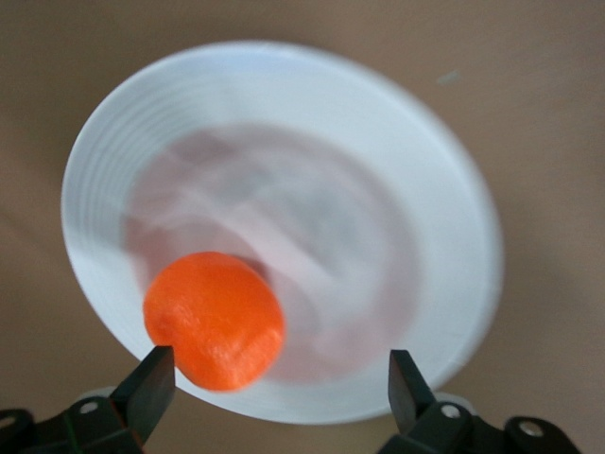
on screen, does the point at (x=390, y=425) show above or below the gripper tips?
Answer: The point at (x=390, y=425) appears below the gripper tips in the shot.
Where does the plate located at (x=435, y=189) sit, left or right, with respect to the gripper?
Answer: Should be right.
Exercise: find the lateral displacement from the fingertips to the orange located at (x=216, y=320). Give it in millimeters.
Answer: 31 millimeters left.
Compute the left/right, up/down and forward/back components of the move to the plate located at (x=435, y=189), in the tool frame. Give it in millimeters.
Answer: The gripper should go 68 millimeters right, 81 millimeters up and 5 millimeters forward.
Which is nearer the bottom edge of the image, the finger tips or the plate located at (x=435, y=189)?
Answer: The finger tips are closer to the bottom edge than the plate located at (x=435, y=189).
